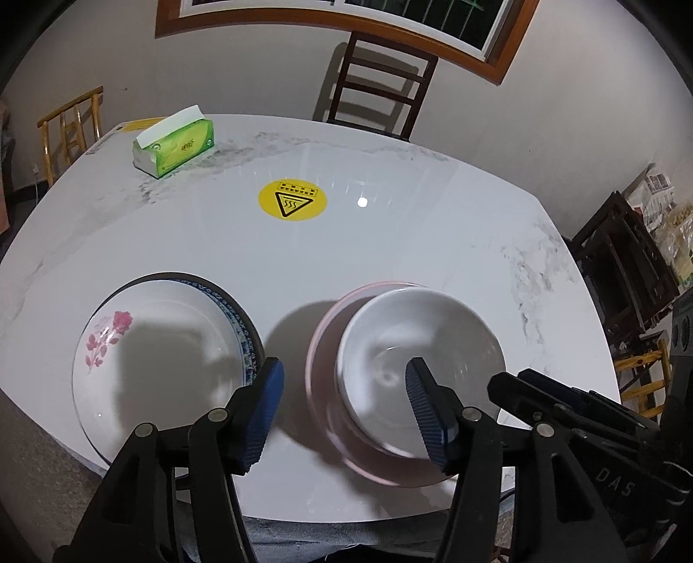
**Question:** Find the depth of the spot at (x=288, y=146). (Unit: cm)
**Answer:** 44.1 cm

**Question:** Not the pixel distance, the real one: how far is the spot at (x=288, y=146) from the spot at (x=208, y=301), in cm?
**Answer:** 37.1 cm

**Question:** Find the distance between the spot at (x=288, y=115) and the camera. (Unit: cm)
**Answer:** 96.4 cm

**Question:** Can you tell how far the spot at (x=354, y=94) is from the camera, in cm?
**Answer:** 90.1 cm

**Question:** How far into the scene is the spot at (x=208, y=301), counting from the camera, in cm?
**Answer:** 20.4 cm

**Question:** what is distance of the spot at (x=153, y=357) to the camera
(Unit: cm)
**Answer:** 19.3 cm

